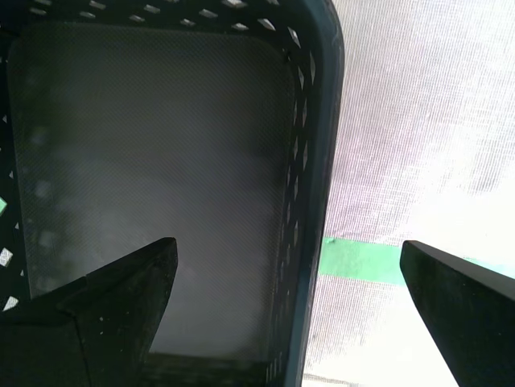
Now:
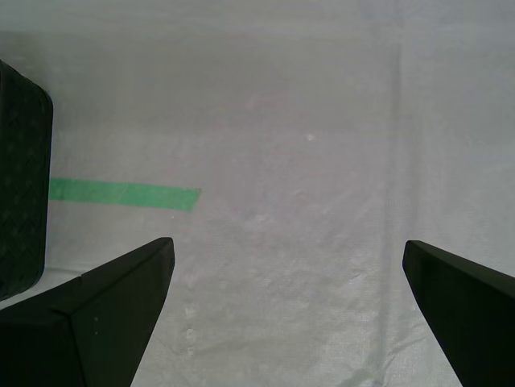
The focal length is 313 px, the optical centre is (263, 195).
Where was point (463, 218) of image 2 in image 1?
out of view
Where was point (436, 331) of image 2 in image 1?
on the gripper
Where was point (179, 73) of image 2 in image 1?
out of view
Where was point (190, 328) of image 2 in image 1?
out of view
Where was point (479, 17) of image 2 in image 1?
out of view
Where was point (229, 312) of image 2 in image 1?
out of view
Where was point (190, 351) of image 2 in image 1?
out of view
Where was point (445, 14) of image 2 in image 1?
out of view
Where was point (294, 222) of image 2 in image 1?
out of view
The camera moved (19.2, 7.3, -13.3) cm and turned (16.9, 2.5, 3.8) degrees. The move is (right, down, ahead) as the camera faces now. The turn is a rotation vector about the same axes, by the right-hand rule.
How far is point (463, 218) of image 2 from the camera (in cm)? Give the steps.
In image 1: out of view, so can't triangulate
Depth by eye ≈ 26.8 cm
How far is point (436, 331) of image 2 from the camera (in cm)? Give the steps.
In image 1: it moves with the camera, so can't triangulate
Depth by eye ≈ 9.0 cm
